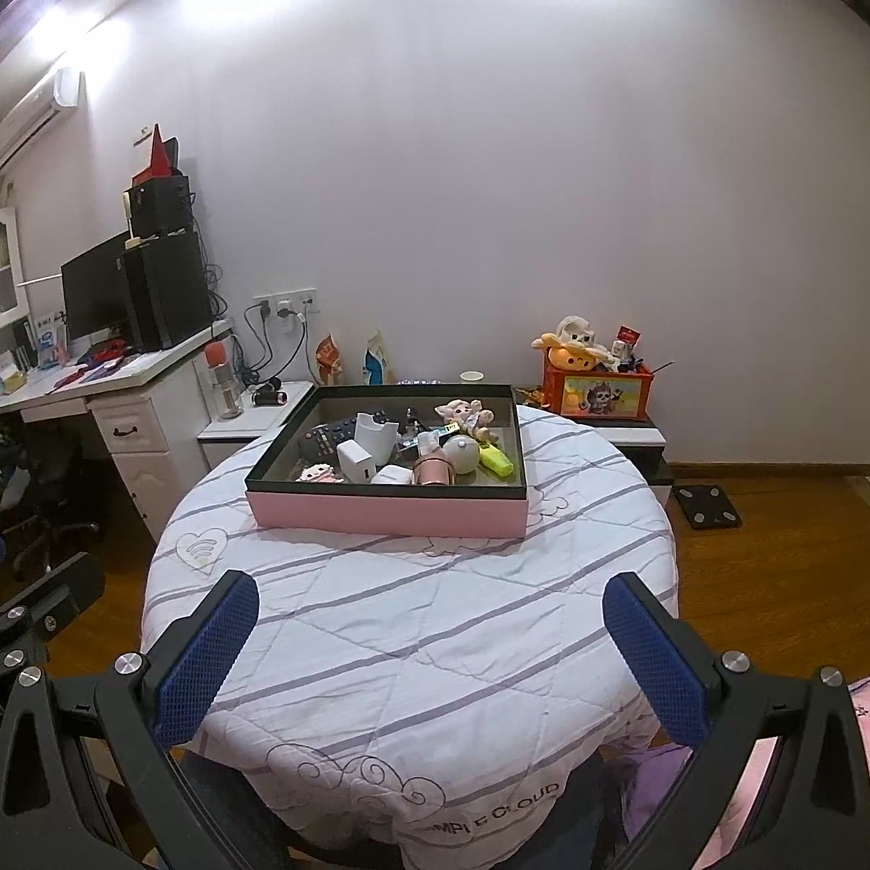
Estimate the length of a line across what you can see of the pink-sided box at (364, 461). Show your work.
True size ≈ 30.2 cm
Endpoints: (258, 461), (522, 461)
Size in the image = 522 − 258 = 264 px
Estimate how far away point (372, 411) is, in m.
0.588
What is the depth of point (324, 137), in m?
1.003
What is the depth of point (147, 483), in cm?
114.7
